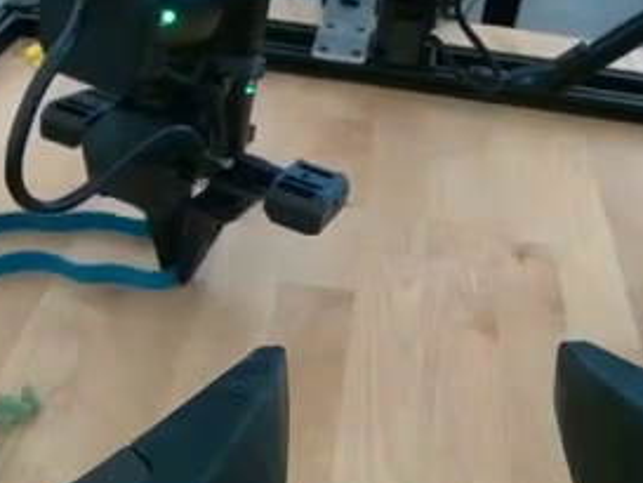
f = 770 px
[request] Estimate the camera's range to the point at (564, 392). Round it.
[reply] 4 in
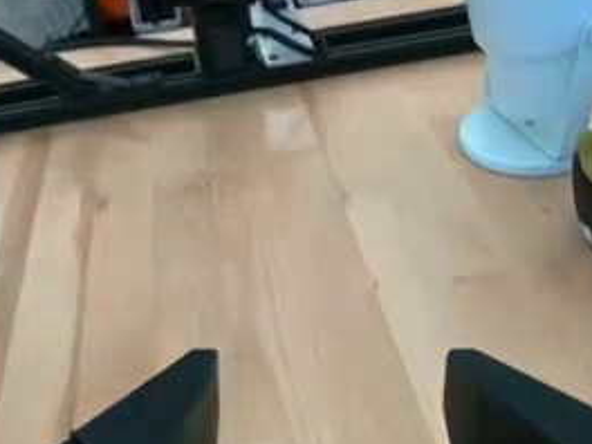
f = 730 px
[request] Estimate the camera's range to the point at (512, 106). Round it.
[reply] 21 in
